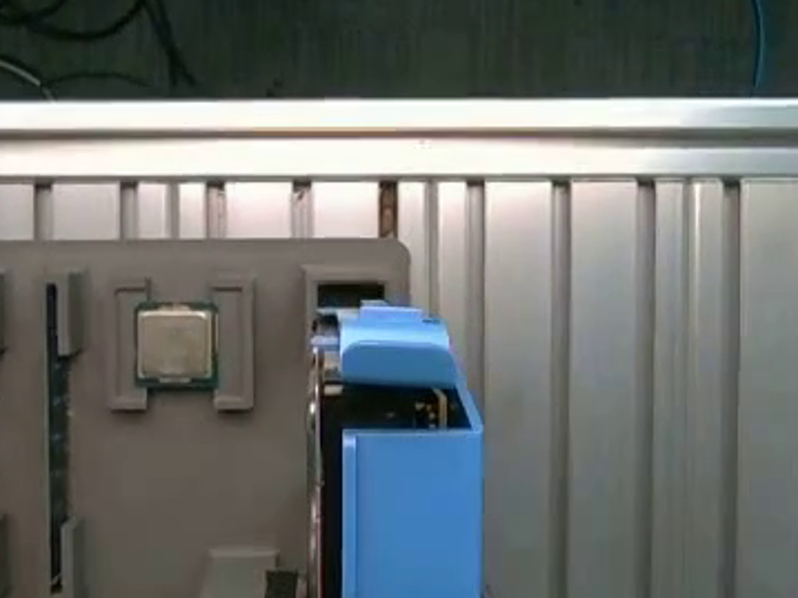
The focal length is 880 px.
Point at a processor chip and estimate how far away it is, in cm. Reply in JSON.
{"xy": [174, 336], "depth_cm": 38.6}
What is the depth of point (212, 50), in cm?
123.2
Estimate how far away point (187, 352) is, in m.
0.386
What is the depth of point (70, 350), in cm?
37.5
